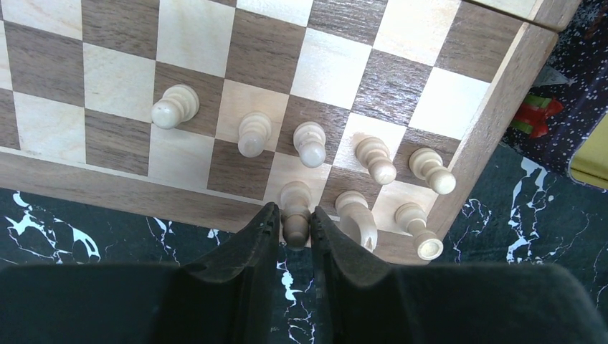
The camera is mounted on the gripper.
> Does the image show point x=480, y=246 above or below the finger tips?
Below.
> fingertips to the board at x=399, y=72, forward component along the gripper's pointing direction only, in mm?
46mm.
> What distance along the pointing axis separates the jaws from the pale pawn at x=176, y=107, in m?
0.017m.
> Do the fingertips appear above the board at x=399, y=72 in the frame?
No.
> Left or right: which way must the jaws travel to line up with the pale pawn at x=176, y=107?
Left.
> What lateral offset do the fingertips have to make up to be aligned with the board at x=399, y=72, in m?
Right: 0.049m.
